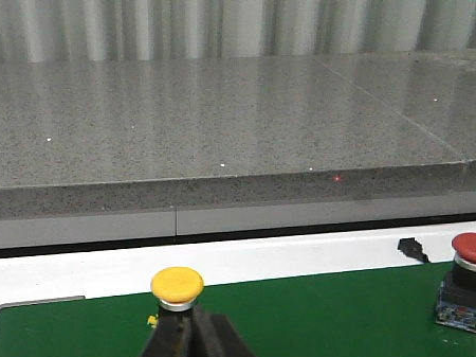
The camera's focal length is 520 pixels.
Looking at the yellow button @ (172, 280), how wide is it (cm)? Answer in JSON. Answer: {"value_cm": 3.1}
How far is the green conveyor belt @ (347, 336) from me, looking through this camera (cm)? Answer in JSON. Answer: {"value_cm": 42.6}
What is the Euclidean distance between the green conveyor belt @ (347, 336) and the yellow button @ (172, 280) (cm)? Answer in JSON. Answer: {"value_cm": 19.1}
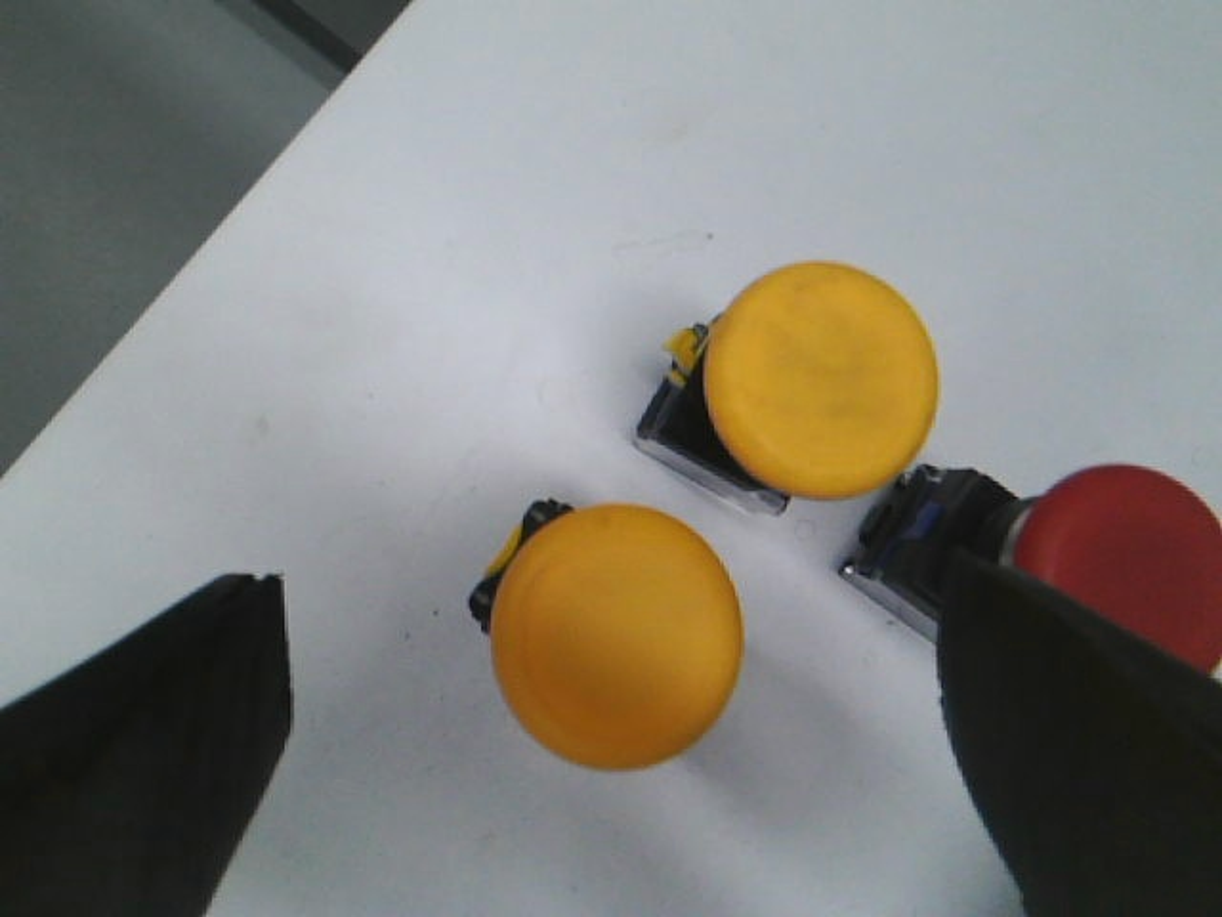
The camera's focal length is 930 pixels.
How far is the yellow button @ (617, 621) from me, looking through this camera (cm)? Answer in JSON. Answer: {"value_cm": 14.1}
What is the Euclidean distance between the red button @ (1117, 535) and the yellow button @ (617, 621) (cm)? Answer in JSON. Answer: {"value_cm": 8.4}
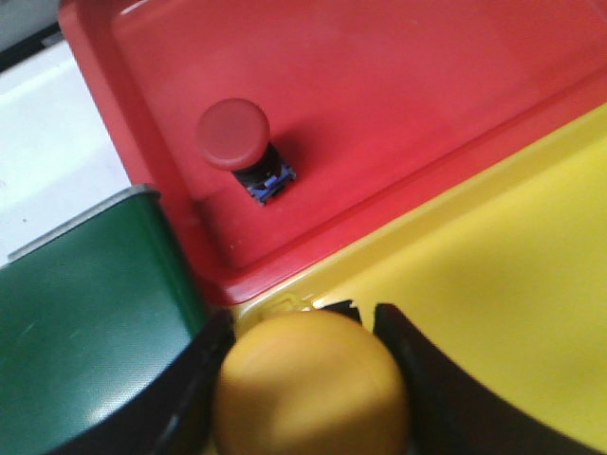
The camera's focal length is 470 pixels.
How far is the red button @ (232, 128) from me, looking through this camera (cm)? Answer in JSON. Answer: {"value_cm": 23.1}
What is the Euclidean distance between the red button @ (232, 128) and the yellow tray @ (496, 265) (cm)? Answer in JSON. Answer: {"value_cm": 17.1}
